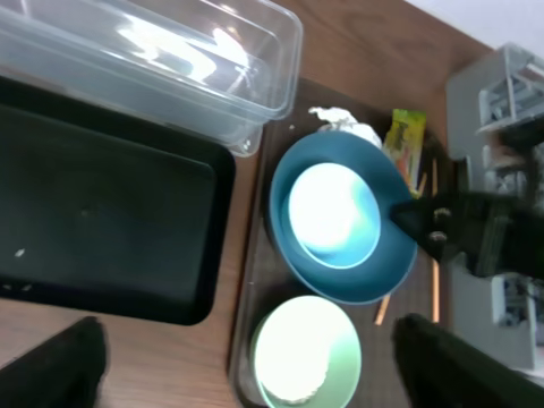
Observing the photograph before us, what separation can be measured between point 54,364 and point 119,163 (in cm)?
33.2

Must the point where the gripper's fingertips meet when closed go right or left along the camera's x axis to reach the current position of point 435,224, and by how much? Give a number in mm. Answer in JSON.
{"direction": "right", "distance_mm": 146}

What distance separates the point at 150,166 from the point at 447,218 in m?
0.289

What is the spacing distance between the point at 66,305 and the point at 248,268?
0.601 ft

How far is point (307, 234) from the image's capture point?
44.4 centimetres

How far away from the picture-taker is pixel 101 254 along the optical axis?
345mm

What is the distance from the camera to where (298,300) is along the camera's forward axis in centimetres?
37.9

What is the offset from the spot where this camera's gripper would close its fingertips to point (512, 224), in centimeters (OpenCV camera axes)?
(18.9, -1.8, 19.4)

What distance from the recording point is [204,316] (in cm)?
35.3

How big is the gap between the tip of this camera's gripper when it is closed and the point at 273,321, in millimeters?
302

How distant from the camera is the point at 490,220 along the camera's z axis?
0.956 ft

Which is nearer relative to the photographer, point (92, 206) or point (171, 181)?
point (92, 206)

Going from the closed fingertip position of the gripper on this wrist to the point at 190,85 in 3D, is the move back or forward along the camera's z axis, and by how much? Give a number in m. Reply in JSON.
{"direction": "forward", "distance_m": 0.225}

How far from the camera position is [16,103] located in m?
0.337

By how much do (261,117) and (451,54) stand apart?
0.485m

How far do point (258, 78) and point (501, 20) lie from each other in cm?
49.0

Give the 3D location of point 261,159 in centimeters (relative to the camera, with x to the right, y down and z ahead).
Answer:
(-1.4, -5.4, 44.6)

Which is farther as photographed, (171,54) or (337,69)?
(337,69)

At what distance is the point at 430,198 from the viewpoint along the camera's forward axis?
0.329m

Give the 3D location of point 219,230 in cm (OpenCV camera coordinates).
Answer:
(-5.7, 2.8, 38.8)

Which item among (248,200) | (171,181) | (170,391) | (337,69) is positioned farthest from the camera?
(337,69)

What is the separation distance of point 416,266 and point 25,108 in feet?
1.642

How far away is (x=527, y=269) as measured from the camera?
0.288 meters

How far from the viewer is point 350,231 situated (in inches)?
18.04

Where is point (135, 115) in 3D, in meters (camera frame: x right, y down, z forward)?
(-0.147, -0.095, 0.385)

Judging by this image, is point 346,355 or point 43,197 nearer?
point 43,197

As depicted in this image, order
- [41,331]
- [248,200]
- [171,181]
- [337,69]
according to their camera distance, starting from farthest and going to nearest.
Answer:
[337,69]
[248,200]
[171,181]
[41,331]
